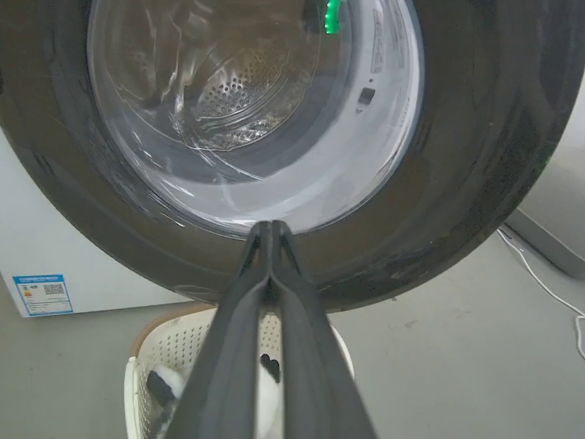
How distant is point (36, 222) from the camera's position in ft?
1.246

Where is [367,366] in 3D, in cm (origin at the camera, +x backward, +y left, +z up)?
(-65.4, -16.1, -31.9)

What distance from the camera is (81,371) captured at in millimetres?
483

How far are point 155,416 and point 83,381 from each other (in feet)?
0.512

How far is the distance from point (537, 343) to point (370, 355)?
0.544m

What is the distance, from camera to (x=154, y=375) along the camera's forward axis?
0.470 m

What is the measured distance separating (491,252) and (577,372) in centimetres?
46.2

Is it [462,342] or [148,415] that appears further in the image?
[462,342]

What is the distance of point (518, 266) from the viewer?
112.5 cm

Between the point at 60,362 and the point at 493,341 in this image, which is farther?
the point at 493,341

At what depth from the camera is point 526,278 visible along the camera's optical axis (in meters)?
1.078

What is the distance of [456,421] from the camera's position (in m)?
0.614

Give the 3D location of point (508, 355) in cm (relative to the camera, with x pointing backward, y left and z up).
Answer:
(-78.6, -56.2, -35.4)

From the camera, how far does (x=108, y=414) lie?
451mm

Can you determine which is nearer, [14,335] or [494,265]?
[14,335]

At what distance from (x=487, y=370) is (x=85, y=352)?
2.894 feet

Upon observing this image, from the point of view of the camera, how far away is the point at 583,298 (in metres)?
1.078

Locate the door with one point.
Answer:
[468, 153]
